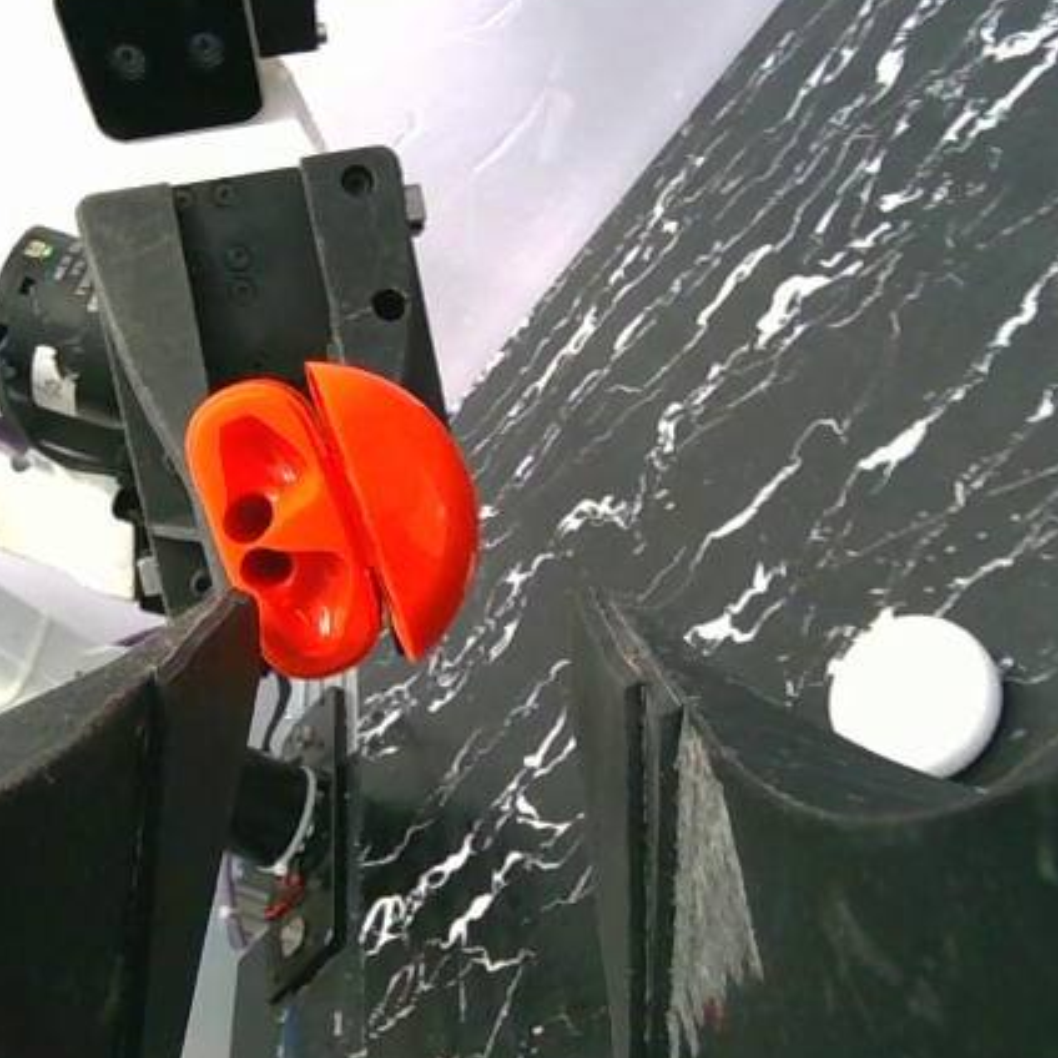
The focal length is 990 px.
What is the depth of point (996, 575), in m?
0.294
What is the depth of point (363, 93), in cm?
66.1
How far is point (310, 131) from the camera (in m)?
0.252
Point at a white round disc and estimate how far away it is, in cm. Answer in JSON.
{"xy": [917, 687], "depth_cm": 28.1}
